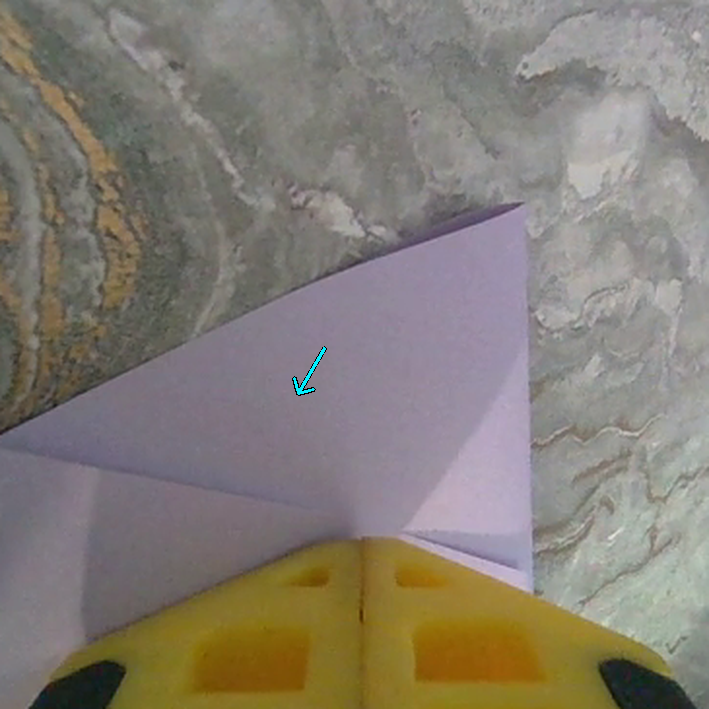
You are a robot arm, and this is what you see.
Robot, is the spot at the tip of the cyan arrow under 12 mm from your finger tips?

no

